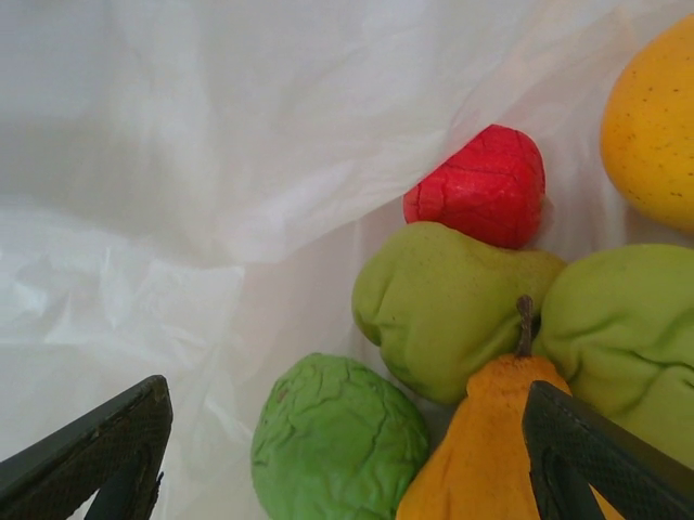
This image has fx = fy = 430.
i need the depth for pixel <615, 96>
A rough figure will do. Tell me briefly.
Answer:
Roughly 15 cm.
Give a pixel on a yellow-orange fruit, and its distance along the optical axis in cm. (Use "none" if it's out of view.)
Answer:
<656, 119>, 13 cm
What's the camera's distance to the orange pear at pixel <488, 466>? A rough figure will do. Tell me briefly. (Use "none" if it's out of view.)
Answer:
The orange pear at pixel <488, 466> sits about 12 cm away.
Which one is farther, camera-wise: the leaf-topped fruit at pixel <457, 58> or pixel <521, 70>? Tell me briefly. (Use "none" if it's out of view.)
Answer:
none
Do you see a wrinkled green fruit anywhere? True or false?
Answer:
True.
Locate a green pear-shaped fruit and estimate the distance from the camera (cm). (Use "none" if it's out of view.)
Answer:
<445, 303>, 15 cm
